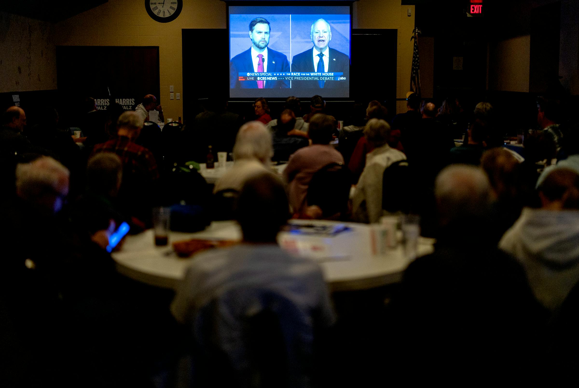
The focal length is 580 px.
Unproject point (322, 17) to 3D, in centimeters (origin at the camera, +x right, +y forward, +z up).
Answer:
(61, 1066, 322)

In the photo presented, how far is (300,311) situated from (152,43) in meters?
10.1

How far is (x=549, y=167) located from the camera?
3.67 meters

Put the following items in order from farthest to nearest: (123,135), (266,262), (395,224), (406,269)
(123,135)
(395,224)
(406,269)
(266,262)

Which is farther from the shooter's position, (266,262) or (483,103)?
(483,103)

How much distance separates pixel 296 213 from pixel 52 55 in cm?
826

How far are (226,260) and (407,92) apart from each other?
1001 cm

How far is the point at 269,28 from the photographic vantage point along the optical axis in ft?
35.1

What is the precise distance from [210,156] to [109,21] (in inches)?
275

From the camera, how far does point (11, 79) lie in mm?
8492

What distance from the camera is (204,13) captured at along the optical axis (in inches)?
428

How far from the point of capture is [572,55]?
9.29 meters

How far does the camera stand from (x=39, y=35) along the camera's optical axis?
32.6ft

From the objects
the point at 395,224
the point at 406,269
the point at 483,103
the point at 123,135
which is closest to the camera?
the point at 406,269

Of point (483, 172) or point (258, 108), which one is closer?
point (483, 172)

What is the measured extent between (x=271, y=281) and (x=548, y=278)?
49.2 inches

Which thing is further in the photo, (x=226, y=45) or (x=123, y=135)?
(x=226, y=45)

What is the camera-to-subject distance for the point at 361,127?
6.59 m

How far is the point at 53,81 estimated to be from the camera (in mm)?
10680

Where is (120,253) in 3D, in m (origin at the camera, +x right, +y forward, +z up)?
(-0.74, 2.54, -0.26)

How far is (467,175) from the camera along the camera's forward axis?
79.4 inches

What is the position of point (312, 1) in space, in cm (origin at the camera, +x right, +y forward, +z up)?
(42, 1058, 348)

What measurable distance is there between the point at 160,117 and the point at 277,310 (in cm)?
880
